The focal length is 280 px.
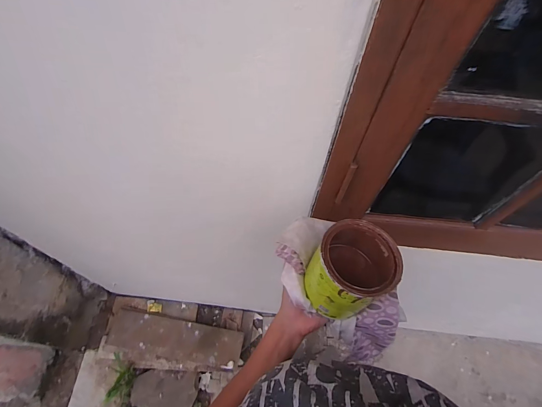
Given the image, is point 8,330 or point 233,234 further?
point 233,234

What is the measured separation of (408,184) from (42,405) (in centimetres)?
204.6

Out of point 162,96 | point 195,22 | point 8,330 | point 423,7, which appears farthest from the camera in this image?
point 162,96

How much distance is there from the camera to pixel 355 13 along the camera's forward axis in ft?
0.886

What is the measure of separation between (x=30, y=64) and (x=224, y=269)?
4.009 feet

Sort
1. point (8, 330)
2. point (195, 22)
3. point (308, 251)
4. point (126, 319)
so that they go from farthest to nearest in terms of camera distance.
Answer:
point (126, 319)
point (195, 22)
point (8, 330)
point (308, 251)

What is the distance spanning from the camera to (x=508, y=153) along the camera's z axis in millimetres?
1340

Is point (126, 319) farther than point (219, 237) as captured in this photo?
No

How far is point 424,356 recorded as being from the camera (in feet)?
4.444

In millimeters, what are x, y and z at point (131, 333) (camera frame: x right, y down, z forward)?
(-647, 601, 1314)

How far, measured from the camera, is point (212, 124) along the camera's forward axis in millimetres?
1419

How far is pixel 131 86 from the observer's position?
107.7 cm

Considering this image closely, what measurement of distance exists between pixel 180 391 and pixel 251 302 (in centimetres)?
56.6

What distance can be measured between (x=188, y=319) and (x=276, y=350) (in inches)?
42.14

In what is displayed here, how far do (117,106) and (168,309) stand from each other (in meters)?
0.938

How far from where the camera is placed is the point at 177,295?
151.9 cm

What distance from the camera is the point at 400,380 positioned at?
0.974 feet

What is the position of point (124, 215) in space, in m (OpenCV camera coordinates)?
(-0.647, 0.055, 1.258)

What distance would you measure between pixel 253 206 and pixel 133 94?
2.659 feet

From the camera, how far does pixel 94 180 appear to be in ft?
3.688

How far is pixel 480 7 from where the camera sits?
25.4cm

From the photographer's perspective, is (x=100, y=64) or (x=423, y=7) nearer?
(x=423, y=7)

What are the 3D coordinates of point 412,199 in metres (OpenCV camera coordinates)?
(0.798, -0.021, 1.607)
